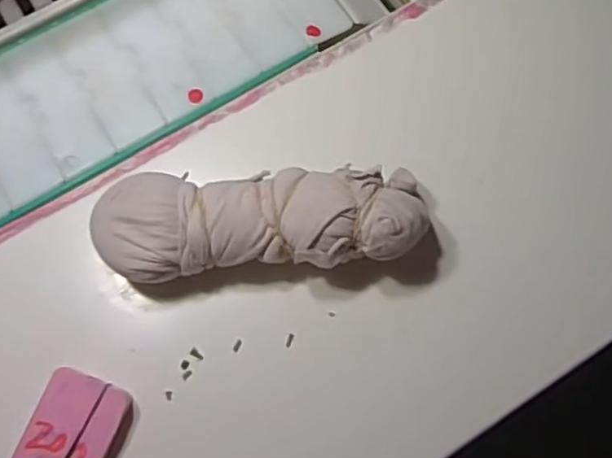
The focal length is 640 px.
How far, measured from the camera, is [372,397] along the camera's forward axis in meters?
0.40

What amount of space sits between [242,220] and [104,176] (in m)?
0.12

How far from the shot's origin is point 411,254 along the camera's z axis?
0.41 m

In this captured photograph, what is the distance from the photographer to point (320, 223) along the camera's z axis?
1.177 ft

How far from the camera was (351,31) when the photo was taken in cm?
45.8

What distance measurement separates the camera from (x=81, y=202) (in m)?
0.42

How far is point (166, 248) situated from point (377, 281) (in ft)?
0.44

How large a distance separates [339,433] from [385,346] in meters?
0.06

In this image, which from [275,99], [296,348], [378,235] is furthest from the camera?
[275,99]

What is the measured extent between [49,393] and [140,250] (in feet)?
0.32

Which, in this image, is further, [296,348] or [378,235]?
[296,348]

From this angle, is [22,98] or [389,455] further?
[22,98]

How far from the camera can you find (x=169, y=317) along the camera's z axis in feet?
1.30

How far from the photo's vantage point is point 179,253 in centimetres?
37.0

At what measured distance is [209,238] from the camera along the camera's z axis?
36.9 centimetres

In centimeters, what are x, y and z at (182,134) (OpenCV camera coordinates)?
(-8.6, -6.6, 43.7)

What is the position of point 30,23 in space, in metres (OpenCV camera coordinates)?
(-0.206, -0.154, 0.464)

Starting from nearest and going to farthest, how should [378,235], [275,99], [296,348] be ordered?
[378,235]
[296,348]
[275,99]

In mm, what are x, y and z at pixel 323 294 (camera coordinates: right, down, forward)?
(10, 40, 407)

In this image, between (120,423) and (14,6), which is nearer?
(120,423)

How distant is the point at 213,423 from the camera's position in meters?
0.39

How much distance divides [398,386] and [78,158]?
0.829 feet

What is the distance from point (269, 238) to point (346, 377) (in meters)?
0.10
